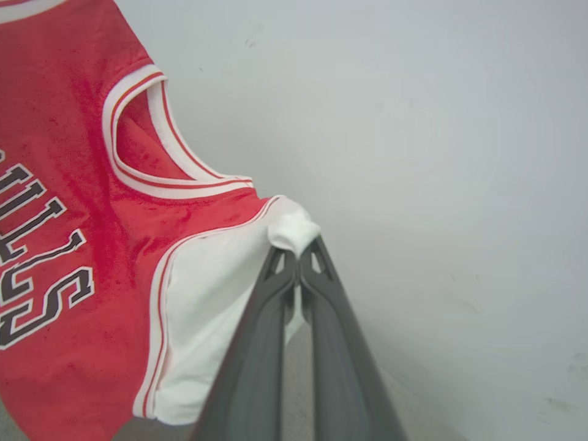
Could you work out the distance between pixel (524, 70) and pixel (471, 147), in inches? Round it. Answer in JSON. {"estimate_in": 4}
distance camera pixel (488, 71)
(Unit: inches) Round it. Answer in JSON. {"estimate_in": 14}
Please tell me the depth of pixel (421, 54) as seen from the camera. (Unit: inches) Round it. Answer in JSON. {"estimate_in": 15}
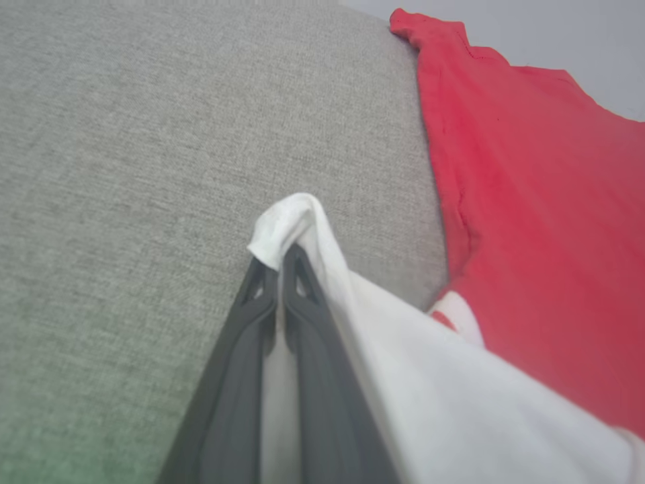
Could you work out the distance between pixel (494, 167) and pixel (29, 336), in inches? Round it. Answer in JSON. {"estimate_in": 7}
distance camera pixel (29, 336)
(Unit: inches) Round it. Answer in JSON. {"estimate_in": 3}
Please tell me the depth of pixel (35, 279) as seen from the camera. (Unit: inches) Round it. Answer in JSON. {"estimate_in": 3}
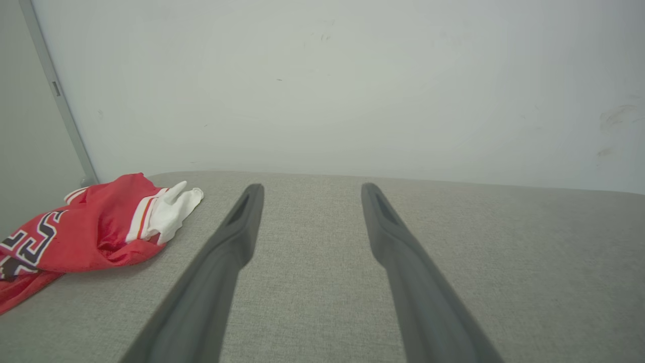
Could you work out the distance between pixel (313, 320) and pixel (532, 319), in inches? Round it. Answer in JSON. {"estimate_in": 8}
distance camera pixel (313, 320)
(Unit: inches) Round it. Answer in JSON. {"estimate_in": 9}
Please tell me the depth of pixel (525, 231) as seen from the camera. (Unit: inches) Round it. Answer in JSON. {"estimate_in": 13}
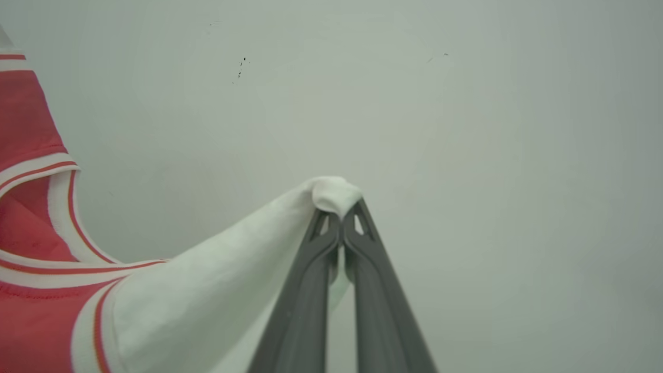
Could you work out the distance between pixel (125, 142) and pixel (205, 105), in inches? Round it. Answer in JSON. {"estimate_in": 8}
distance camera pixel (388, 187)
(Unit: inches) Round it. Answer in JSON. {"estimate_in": 18}
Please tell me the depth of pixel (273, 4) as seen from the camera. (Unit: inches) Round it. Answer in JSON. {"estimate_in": 18}
